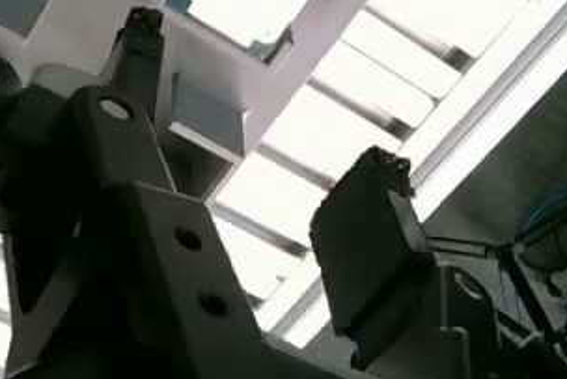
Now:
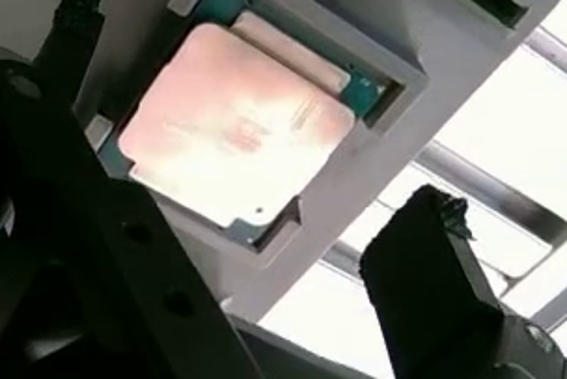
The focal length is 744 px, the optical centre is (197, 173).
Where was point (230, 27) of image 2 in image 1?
out of view
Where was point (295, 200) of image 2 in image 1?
[289, 27]
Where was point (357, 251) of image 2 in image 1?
[332, 79]
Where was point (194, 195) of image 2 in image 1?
[228, 22]
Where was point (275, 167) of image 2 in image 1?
[277, 1]
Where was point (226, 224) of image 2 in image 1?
[248, 46]
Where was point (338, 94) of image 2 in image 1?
out of view
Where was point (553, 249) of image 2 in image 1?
[461, 76]
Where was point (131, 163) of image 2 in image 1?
[189, 2]
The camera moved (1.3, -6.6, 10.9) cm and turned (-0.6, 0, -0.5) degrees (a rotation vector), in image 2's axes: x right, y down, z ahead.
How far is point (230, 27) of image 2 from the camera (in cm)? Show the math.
Match in image 1: out of view, so can't triangulate
Estimated depth ≈ 15.6 cm
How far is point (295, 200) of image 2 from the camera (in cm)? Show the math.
Match in image 1: (289, 27)
Lens distortion: small
Corrected for the turn = (289, 27) rotated by (0.6, 0, 0.5) degrees = (291, 20)
Disparity in y = 20 − 200 = -180 px
Pixels from centre = 20 − 173 = -153 px
Depth = (focal length × move down − pixels from centre × move ahead) ÷ disparity = (744 × (-6.6) − (-153) × 10.9) ÷ (-180) = (-4910.4 − (-1667.7)) ÷ (-180) = -3242.7 ÷ (-180) = 18.0 cm
